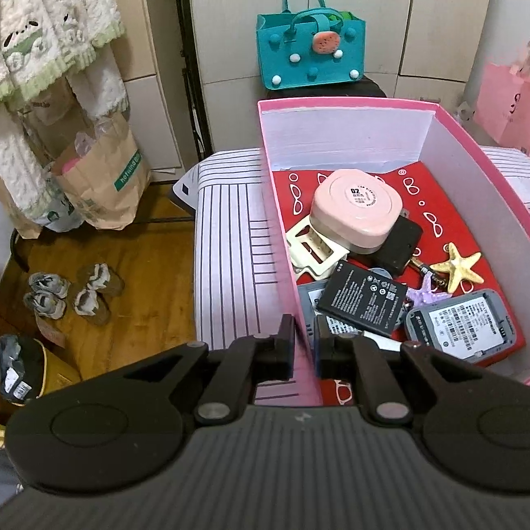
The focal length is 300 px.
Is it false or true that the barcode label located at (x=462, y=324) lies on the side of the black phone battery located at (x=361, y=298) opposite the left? True
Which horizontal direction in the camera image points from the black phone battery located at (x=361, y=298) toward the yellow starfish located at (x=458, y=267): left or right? Right
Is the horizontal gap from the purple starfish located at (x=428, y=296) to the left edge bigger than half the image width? Yes
